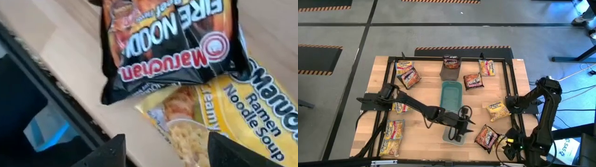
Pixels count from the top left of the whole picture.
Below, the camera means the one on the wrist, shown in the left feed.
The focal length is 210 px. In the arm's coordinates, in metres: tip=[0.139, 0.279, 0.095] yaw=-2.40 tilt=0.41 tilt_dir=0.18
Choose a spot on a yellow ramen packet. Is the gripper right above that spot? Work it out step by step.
Yellow ramen packet: pixel (256, 142)
Going straight down, the gripper lands at: (187, 119)
Error right in the picture ≈ 0.051 m
Error up in the picture ≈ -0.013 m
Picture right, in the arm's axes = (cos(yaw), sin(yaw)) = (cos(-2.40), sin(-2.40)) = (-0.737, -0.675)
Picture up, in the arm's axes = (-sin(yaw), cos(yaw)) = (0.675, -0.737)
Move = error right × picture right + error up × picture up = 0.051 × (-0.737, -0.675) + (-0.013) × (0.675, -0.737) = (-0.046, -0.025) m
Target = tip + move = (0.139, 0.279) + (-0.046, -0.025) = (0.093, 0.254) m
Distance to move = √((-0.046)² + (-0.025)²) = 0.052 m
Lined up (within 0.02 m)? 0.052 ≥ 0.02, so no
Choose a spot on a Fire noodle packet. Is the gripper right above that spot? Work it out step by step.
Fire noodle packet: pixel (167, 39)
Going straight down, the gripper lands at: (187, 119)
Error right in the picture ≈ -0.018 m
Error up in the picture ≈ 0.064 m
Picture right, in the arm's axes = (cos(yaw), sin(yaw)) = (cos(-2.40), sin(-2.40)) = (-0.737, -0.675)
Picture up, in the arm's axes = (-sin(yaw), cos(yaw)) = (0.675, -0.737)
Move = error right × picture right + error up × picture up = -0.018 × (-0.737, -0.675) + 0.064 × (0.675, -0.737) = (0.056, -0.035) m
Target = tip + move = (0.139, 0.279) + (0.056, -0.035) = (0.195, 0.244) m
Distance to move = √(0.056² + (-0.035)²) = 0.066 m
Lined up (within 0.02 m)? 0.066 ≥ 0.02, so no
